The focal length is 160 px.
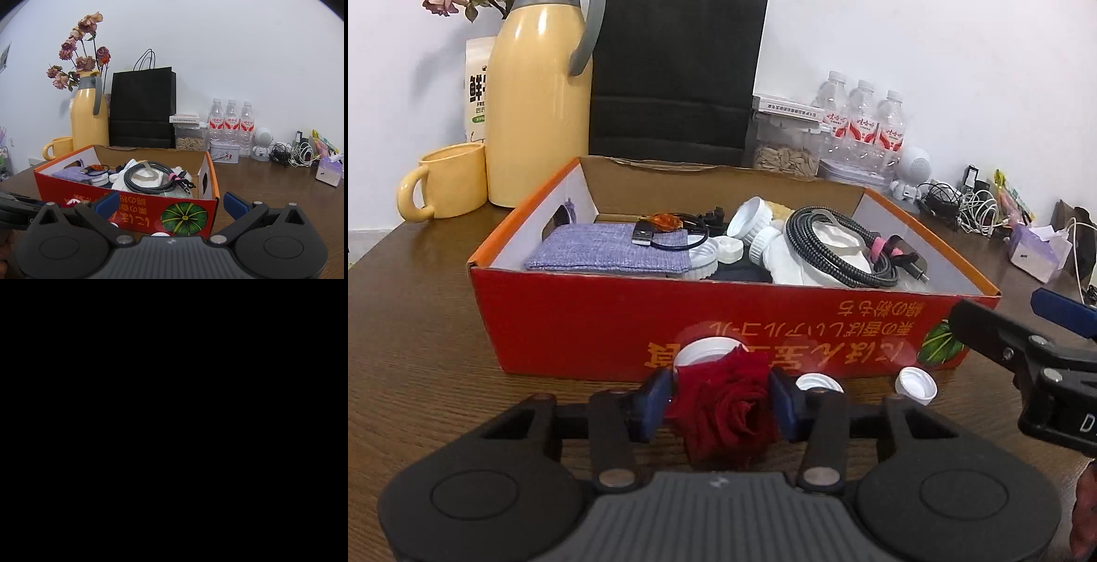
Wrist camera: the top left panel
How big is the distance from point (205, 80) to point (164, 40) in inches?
10.62

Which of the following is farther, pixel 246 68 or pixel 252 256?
pixel 246 68

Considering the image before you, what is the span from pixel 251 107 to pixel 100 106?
1.933ft

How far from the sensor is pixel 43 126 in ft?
2.727

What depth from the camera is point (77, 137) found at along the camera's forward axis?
1.583 feet

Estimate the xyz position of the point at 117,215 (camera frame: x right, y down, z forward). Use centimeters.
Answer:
(-7.8, 8.8, 20.8)

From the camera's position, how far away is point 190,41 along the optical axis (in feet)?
1.850

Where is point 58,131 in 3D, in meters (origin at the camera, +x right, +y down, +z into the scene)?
(-0.710, -0.149, 0.810)

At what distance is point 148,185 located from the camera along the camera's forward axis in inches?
9.90

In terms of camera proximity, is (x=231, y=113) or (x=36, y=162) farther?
(x=36, y=162)

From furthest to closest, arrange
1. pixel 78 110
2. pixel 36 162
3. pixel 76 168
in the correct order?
pixel 36 162 > pixel 78 110 > pixel 76 168

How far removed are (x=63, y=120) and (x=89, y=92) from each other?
0.502 metres

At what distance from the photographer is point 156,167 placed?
0.291 m

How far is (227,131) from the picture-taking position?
23.42 inches

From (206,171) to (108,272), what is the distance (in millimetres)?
295

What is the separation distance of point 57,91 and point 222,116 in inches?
37.59

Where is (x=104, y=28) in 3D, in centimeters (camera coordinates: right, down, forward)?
(-36.5, -67.6, 59.6)

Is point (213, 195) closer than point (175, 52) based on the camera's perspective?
Yes

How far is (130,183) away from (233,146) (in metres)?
0.409

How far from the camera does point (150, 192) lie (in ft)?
0.749

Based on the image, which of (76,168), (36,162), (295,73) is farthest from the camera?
(36,162)

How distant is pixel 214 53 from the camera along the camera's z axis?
56.4cm

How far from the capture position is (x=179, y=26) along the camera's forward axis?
1.803ft
